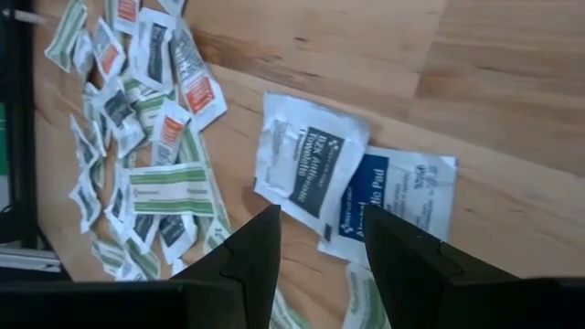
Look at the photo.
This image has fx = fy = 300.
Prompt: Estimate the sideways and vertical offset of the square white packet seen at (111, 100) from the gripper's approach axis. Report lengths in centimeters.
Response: Left 16.1 centimeters; up 2.1 centimeters

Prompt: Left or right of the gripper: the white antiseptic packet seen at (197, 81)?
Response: Left

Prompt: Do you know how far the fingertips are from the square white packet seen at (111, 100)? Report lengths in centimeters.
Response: 21.7 centimeters

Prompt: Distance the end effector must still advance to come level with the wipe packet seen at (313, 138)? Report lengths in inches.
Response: 1.3 inches

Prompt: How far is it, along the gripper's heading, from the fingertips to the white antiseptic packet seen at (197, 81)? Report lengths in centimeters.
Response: 8.9 centimeters

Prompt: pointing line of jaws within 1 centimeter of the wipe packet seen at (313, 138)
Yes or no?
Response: No

